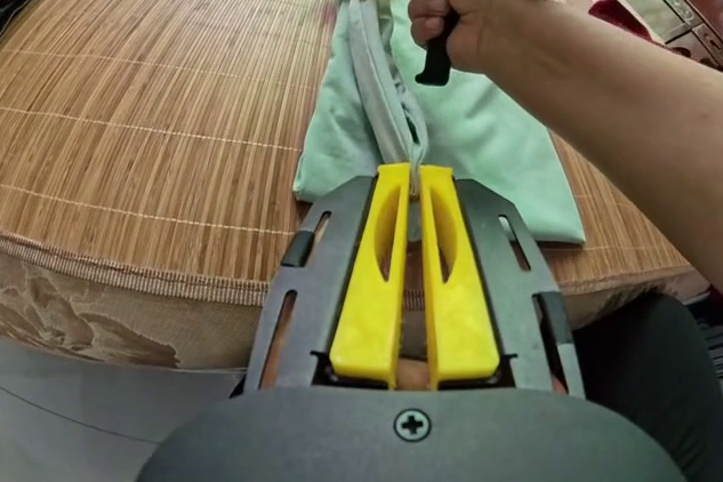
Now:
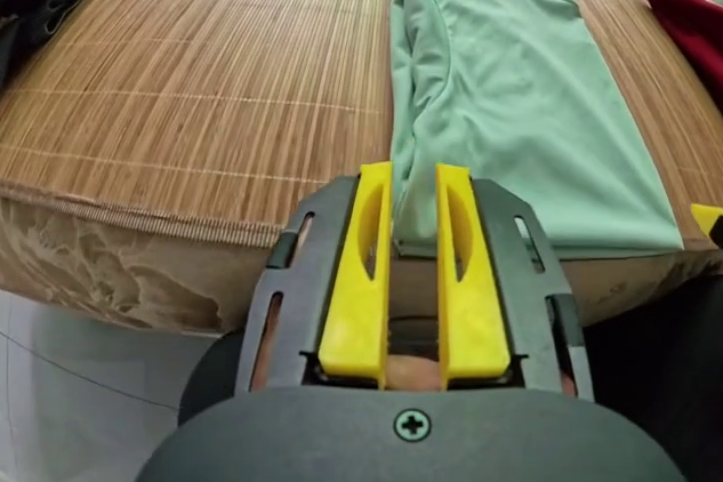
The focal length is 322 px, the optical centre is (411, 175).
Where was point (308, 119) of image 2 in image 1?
[266, 163]
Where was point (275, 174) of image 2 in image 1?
[233, 223]
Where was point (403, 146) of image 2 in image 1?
hidden
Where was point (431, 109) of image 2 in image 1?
moved
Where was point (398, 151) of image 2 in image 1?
hidden
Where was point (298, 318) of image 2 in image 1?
moved
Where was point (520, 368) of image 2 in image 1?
on the gripper
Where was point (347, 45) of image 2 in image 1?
[306, 79]
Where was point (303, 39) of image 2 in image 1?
[260, 70]
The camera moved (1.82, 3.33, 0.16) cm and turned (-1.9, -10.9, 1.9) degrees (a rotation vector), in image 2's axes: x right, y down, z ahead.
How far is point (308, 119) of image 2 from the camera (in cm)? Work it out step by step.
Match in image 1: (266, 163)
Lens distortion: too large to triangulate
Depth ~ 27.8 cm
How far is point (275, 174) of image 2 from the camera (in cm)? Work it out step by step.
Match in image 1: (233, 223)
Lens distortion: too large to triangulate
Depth ~ 24.5 cm
